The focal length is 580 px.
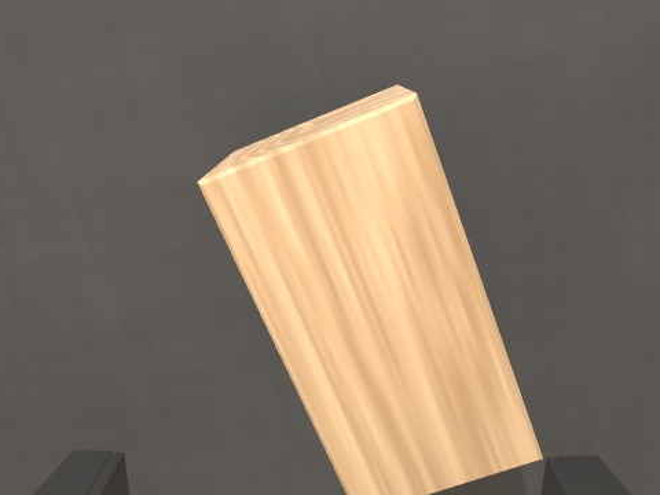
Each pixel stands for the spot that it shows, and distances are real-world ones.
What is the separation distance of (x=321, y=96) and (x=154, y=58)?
0.096ft

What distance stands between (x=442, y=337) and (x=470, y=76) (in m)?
0.05

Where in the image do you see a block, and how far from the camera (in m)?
(374, 297), 0.082 m

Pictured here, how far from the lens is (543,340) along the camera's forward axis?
0.377 feet

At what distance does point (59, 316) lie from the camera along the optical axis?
0.380ft

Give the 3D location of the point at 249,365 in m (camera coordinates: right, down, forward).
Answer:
(-0.016, 0.024, 0.118)

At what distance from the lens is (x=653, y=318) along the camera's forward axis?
0.11 m

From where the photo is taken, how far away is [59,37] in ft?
0.33

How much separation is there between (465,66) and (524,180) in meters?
0.02

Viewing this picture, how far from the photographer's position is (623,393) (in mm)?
118

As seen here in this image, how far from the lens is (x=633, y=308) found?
11.2 centimetres

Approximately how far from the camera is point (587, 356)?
0.380 ft

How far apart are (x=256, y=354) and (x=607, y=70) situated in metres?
0.08

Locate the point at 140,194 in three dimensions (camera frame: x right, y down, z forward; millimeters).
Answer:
(-35, -10, 108)

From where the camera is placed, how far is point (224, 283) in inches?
4.44
